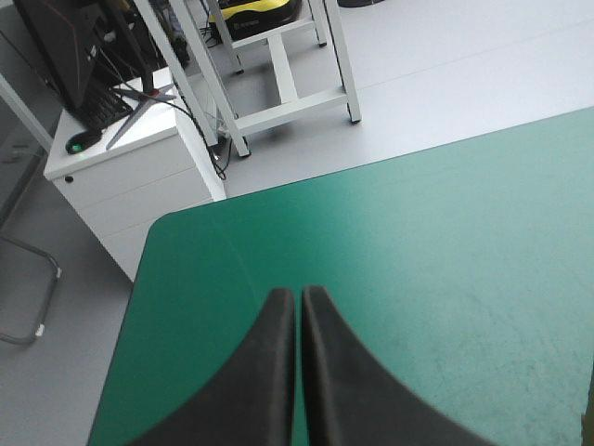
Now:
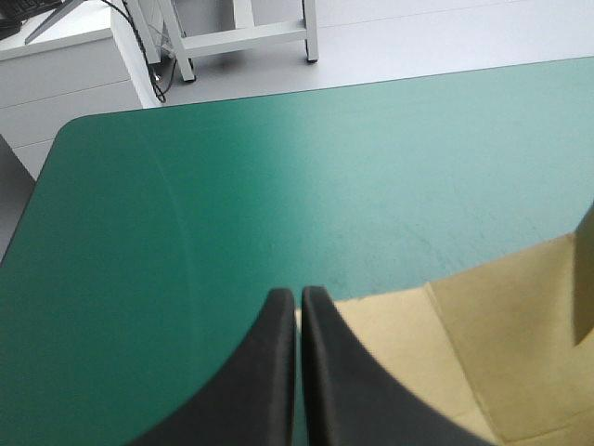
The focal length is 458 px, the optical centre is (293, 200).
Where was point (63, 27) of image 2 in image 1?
[137, 130]
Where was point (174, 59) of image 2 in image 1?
[229, 139]
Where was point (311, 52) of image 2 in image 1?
[354, 114]
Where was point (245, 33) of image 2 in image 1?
[291, 107]
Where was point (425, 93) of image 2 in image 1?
[459, 157]
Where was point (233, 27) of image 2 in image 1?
[279, 102]
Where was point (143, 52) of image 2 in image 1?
[202, 137]
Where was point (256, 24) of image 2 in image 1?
[300, 97]
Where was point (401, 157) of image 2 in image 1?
[444, 219]
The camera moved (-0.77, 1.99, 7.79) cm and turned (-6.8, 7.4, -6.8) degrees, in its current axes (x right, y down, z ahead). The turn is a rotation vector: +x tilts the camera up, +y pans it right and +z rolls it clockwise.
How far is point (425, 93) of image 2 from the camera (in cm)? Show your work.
Match in image 1: (459, 157)
Lens distortion: small
Corrected for the turn = (459, 157) rotated by (6.8, -7.4, 6.8) degrees = (404, 120)
Disparity in y = 120 - 93 = 27 px
Pixels from centre = 120 - 200 = -80 px
Depth = (focal length * move down - pixels from centre * move ahead) / disparity = (458 * 1.99 - (-80) * 7.79) / 27 = (911.42 - (-623.2)) / 27 = 1534.62 / 27 = 56.8 cm
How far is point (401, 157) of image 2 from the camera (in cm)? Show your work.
Match in image 1: (444, 219)
Lens distortion: small
Corrected for the turn = (444, 219) rotated by (6.8, -7.4, 6.8) degrees = (381, 179)
Disparity in y = 179 - 157 = 22 px
Pixels from centre = 179 - 200 = -21 px
Depth = (focal length * move down - pixels from centre * move ahead) / disparity = (458 * 1.99 - (-21) * 7.79) / 22 = (911.42 - (-163.59)) / 22 = 1075.01 / 22 = 48.9 cm
